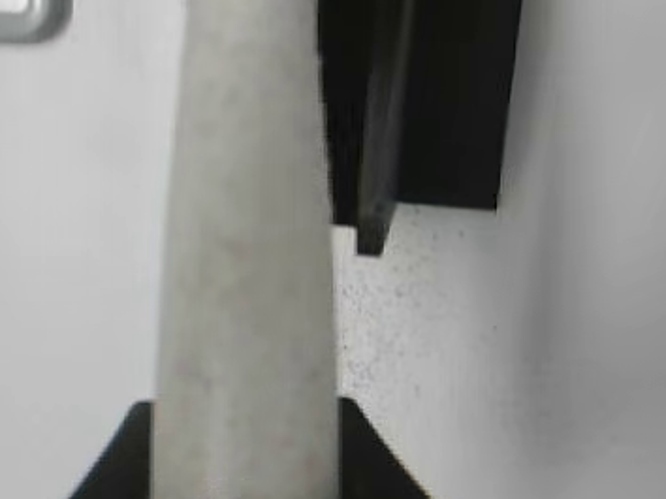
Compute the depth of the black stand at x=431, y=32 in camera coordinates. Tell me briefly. The distance between the lens and the black stand at x=431, y=32 is 274 millimeters.
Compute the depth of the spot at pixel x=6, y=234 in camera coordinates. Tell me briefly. The distance between the lens and the spot at pixel x=6, y=234 is 302 millimeters.
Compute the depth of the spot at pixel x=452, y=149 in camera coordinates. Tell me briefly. The distance between the lens and the spot at pixel x=452, y=149 is 280 millimeters.
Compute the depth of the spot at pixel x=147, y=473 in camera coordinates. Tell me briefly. The distance between the lens and the spot at pixel x=147, y=473 is 94 millimeters.
